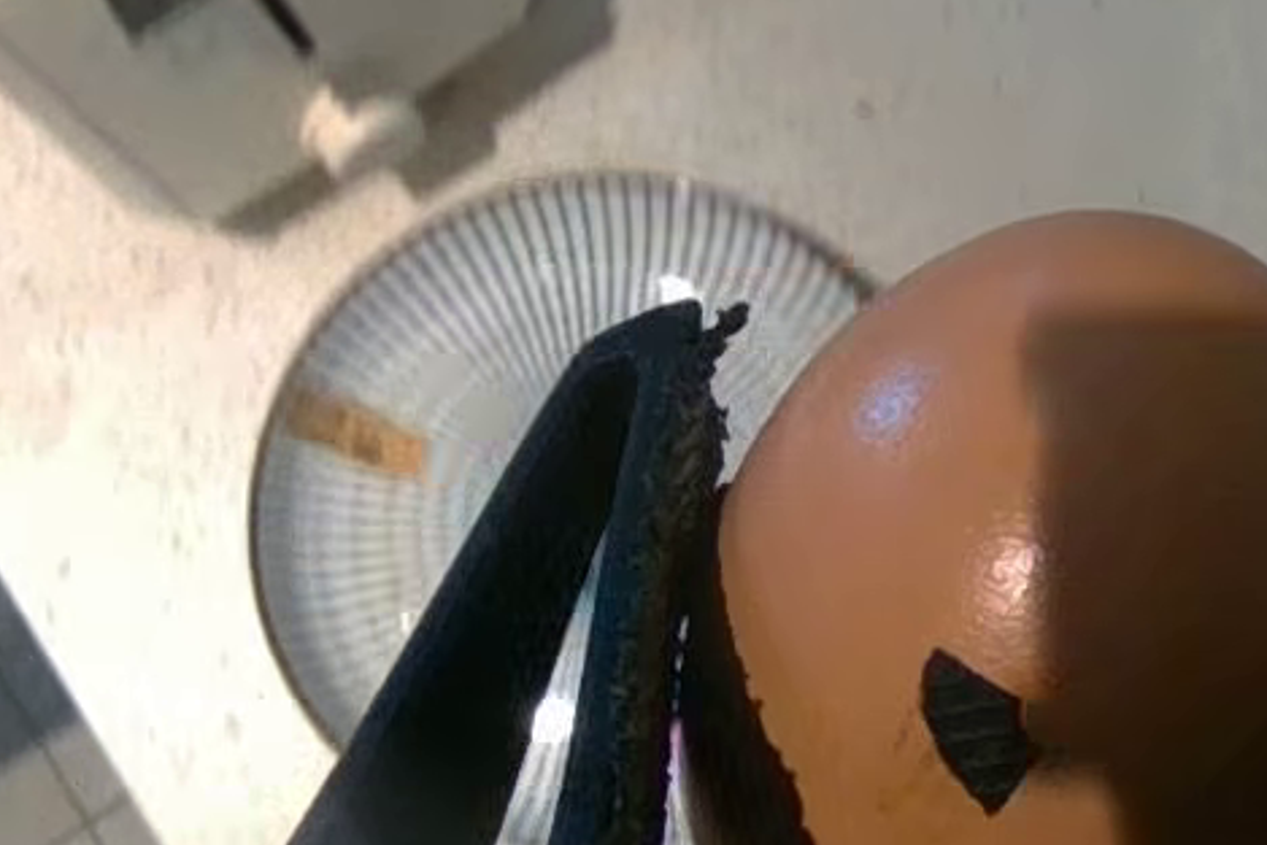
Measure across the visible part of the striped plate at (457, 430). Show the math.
True span: about 16.7 cm
Edge pixels: (256, 574), (764, 212)
Span in the image = sqrt((764 - 256)^2 + (574 - 212)^2) = 624 px
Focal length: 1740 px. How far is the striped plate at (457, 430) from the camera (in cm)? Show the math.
Distance from the camera = focal length * true span / span in the image = 1740 * 16.7 / 624 = 46.6 cm
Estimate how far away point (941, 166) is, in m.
0.50
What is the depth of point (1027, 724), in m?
0.09
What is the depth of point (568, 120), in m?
0.50
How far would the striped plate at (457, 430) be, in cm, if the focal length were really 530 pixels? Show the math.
Distance from the camera = focal length * true span / span in the image = 530 * 16.7 / 624 = 14.2 cm
